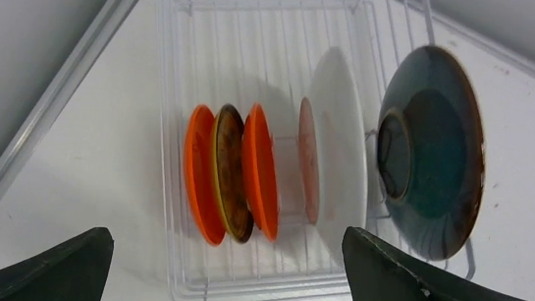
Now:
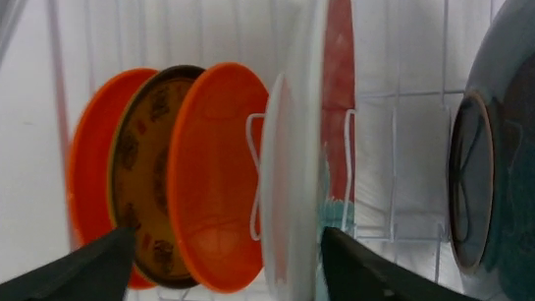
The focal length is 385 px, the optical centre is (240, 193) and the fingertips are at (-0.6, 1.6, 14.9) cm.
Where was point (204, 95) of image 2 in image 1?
[257, 120]
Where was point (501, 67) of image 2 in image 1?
[406, 99]
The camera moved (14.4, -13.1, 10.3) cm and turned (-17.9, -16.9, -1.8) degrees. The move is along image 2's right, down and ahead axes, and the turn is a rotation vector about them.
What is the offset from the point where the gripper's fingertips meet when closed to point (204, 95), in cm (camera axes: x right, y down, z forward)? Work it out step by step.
Match in image 1: (257, 120)
Lens distortion: small
Without the rotation = (257, 120) rotated by (17.9, 16.9, 1.8) degrees = (392, -25)
Shift in x = 392 - 204 = 188 px
Pixels from centre = 392 - 240 = 152 px
Depth = (focal length * move right - pixels from centre * move ahead) / shift = (385 * 14.4 - 152 * 10.3) / 188 = (5544 - 1565.6) / 188 = 3978.4 / 188 = 21.2 cm
Right of the camera = (x - centre x) * depth / focal length = (204 - 240) * 21.2 / 385 = -2.0 cm
Down from the camera = (y - centre y) * depth / focal length = (95 - 193) * 21.2 / 385 = -5.4 cm
Offset = (right, down, depth) - fingertips = (-2.0, -5.4, 21.2) - (-0.6, 1.6, 14.9) = (-1.4, -7.0, 6.3) cm
Would the fingertips close on that exact spot? no
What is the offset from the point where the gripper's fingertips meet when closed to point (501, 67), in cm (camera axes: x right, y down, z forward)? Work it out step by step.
Match in image 1: (406, 99)
Lens distortion: small
Without the rotation = (406, 99) rotated by (17.9, 16.9, 1.8) degrees = (618, -76)
Shift in y = -76 - 67 = -143 px
Pixels from centre = -76 - 193 = -269 px
Depth = (focal length * move down - pixels from centre * move ahead) / shift = (385 * (-13.1) - (-269) * 10.3) / (-143) = (-5043.5 - (-2770.7)) / (-143) = -2272.8 / (-143) = 15.9 cm
Right of the camera ≈ 10.9 cm
Down from the camera ≈ -5.3 cm
Offset = (right, down, depth) - fingertips = (10.9, -5.3, 15.9) - (-0.6, 1.6, 14.9) = (11.5, -6.9, 1.0) cm
Would the fingertips close on that exact spot? no
